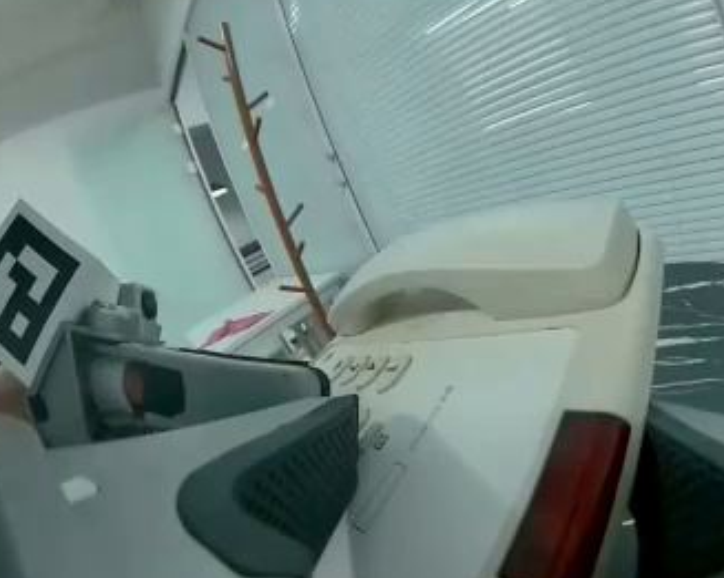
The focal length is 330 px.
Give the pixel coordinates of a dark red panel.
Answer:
[561,510]

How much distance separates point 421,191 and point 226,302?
250.8 cm

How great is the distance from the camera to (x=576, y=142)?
1.620 feet

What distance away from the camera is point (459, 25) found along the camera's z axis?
0.56 m

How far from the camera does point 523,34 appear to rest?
1.533 feet

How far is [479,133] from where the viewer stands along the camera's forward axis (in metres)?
0.66

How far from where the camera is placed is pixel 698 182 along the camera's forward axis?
0.34 meters

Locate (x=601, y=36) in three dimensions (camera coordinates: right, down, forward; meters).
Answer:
(0.361, -0.428, 0.362)

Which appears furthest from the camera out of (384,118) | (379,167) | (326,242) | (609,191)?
(326,242)

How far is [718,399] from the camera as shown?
21.0 centimetres

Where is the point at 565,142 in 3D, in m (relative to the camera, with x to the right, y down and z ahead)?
(0.369, -0.280, 0.511)

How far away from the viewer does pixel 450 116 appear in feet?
2.27

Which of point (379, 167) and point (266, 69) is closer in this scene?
point (379, 167)

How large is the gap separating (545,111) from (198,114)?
3070mm

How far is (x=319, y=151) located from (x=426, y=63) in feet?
1.88

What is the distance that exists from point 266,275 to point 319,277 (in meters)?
1.75

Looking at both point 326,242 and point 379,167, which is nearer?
point 379,167

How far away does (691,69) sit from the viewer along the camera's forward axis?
10.68 inches
